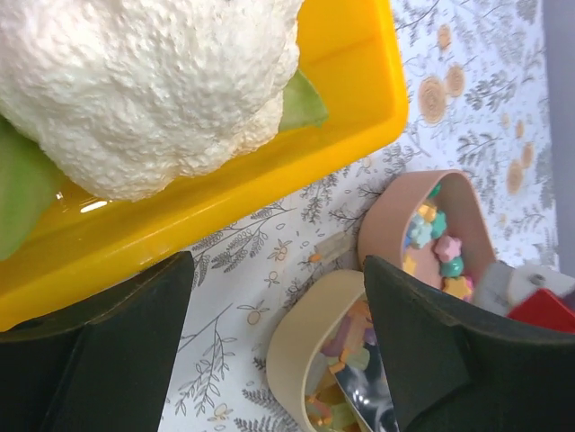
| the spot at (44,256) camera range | 11.4 cm |
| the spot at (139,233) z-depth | 11.0 cm |
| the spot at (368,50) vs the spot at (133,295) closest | the spot at (133,295) |
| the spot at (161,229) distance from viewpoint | 11.3 cm |
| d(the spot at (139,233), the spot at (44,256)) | 3.4 cm |
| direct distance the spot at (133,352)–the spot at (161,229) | 3.8 cm |
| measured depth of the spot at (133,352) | 9.1 cm |
